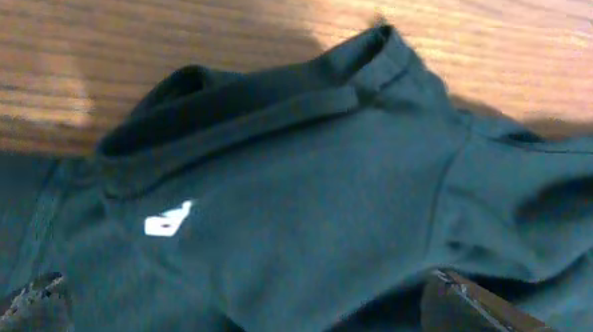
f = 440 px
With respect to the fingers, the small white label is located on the left.
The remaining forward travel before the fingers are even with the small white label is 2.2 inches.
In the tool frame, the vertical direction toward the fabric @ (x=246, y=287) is down.
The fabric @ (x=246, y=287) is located 2.9 inches from the end effector's fingertips.
